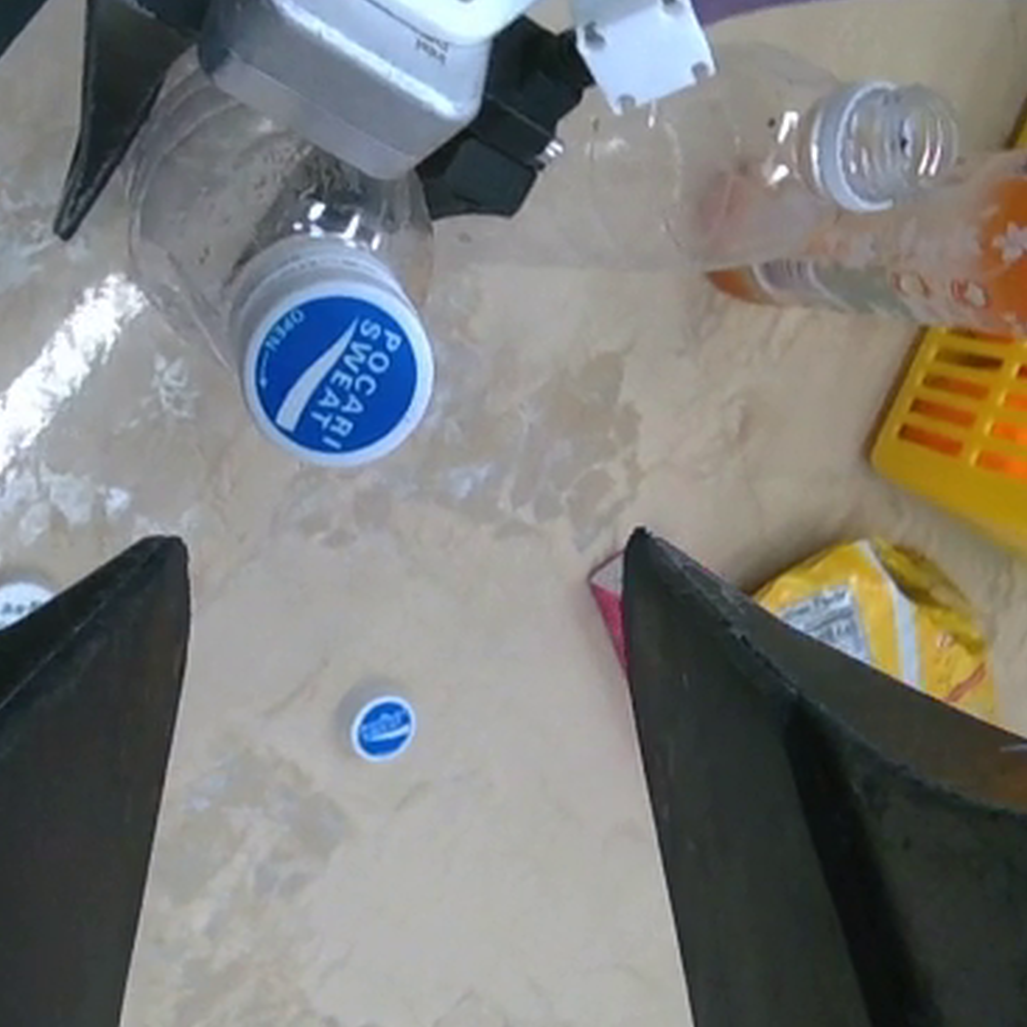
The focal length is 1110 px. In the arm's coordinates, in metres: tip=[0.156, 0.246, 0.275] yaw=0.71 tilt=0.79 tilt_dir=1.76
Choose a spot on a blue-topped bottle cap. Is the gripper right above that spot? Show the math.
Blue-topped bottle cap: at (328, 340)
Going straight down, the gripper lands at: (67, 332)
Offset right in the picture ≈ 0.001 m
Offset up in the picture ≈ 0.027 m
Picture right, in the arm's axes = (cos(yaw), sin(yaw)) = (cos(0.71), sin(0.71)) = (0.758, 0.652)
Picture up, in the arm's axes = (-sin(yaw), cos(yaw)) = (-0.652, 0.758)
Move = offset right × picture right + offset up × picture up = 0.001 × (0.758, 0.652) + 0.027 × (-0.652, 0.758) = (-0.017, 0.021) m
New position = tip + move = (0.156, 0.246) + (-0.017, 0.021) = (0.139, 0.267) m
Distance to move = √((-0.017)² + 0.021²) = 0.027 m
Lined up (within 0.02 m)? 0.027 ≥ 0.02, so no
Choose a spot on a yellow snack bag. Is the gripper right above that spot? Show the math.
Yellow snack bag: at (871, 600)
Going straight down, the gripper lands at: (67, 332)
Offset right in the picture ≈ 0.360 m
Offset up in the picture ≈ -0.146 m
Picture right, in the arm's axes = (cos(yaw), sin(yaw)) = (cos(0.71), sin(0.71)) = (0.758, 0.652)
Picture up, in the arm's axes = (-sin(yaw), cos(yaw)) = (-0.652, 0.758)
Move = offset right × picture right + offset up × picture up = 0.360 × (0.758, 0.652) + (-0.146) × (-0.652, 0.758) = (0.368, 0.124) m
New position = tip + move = (0.156, 0.246) + (0.368, 0.124) = (0.524, 0.370) m
Distance to move = √(0.368² + 0.124²) = 0.388 m
Lined up (within 0.02 m)? 0.388 ≥ 0.02, so no
